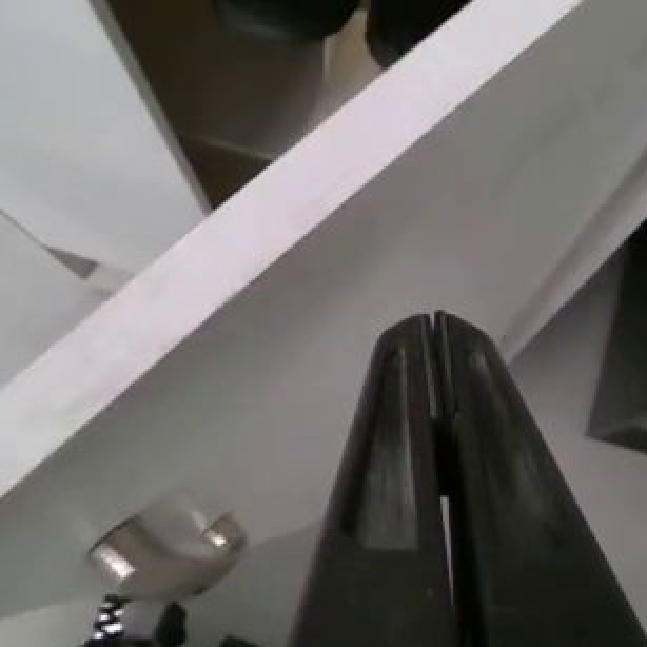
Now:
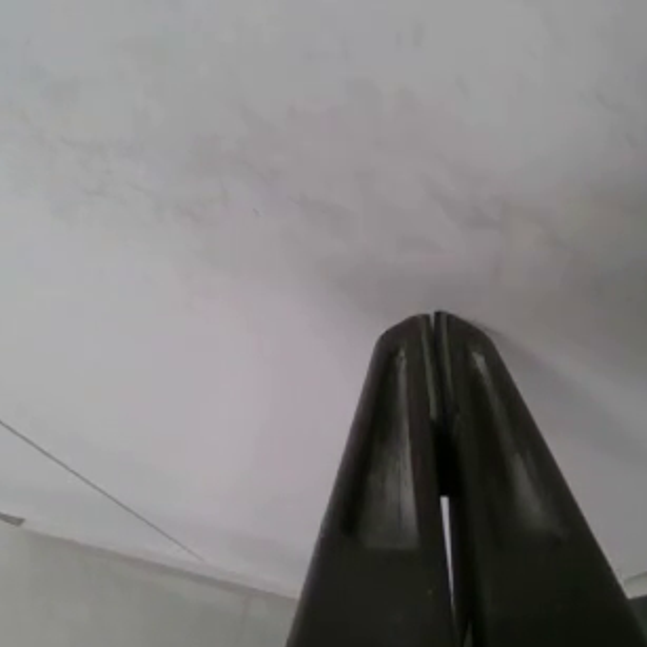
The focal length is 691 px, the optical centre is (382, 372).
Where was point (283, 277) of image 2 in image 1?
out of view
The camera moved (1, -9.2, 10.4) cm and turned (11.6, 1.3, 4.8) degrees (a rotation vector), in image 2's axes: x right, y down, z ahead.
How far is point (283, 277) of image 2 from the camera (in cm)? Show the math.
Match in image 1: out of view, so can't triangulate
Depth by eye ≈ 15.9 cm
